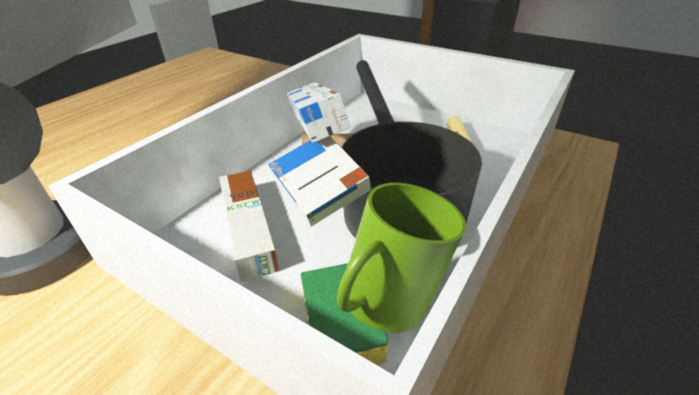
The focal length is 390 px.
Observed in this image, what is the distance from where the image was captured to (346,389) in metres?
0.257

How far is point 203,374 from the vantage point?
362mm

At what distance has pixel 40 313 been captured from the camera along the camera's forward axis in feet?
1.370

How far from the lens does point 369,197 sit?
32.9 cm

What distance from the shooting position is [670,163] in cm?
228.0

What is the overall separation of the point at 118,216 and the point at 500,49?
210.3 centimetres

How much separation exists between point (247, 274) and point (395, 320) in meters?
0.185

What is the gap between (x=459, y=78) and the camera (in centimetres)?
71.0

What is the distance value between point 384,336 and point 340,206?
0.135m

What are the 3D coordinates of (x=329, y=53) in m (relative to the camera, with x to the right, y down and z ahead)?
(-0.036, -0.261, 0.704)

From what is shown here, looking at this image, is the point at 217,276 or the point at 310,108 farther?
the point at 310,108

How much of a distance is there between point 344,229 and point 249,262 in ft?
0.442

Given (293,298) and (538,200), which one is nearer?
(293,298)

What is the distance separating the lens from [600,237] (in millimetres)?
1815

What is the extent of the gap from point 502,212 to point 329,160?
0.594ft

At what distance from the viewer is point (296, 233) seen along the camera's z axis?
0.504 meters

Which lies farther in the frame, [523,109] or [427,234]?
[523,109]

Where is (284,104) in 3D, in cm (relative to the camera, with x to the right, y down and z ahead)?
(-10.7, -15.5, 64.6)

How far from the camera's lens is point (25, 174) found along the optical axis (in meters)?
0.422

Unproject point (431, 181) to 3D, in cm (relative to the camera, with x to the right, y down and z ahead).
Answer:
(12.1, -2.4, 57.7)

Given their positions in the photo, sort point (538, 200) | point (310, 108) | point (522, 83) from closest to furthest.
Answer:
point (310, 108) → point (538, 200) → point (522, 83)

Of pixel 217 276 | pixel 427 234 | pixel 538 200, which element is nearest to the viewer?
pixel 217 276

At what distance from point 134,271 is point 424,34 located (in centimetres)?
249.7
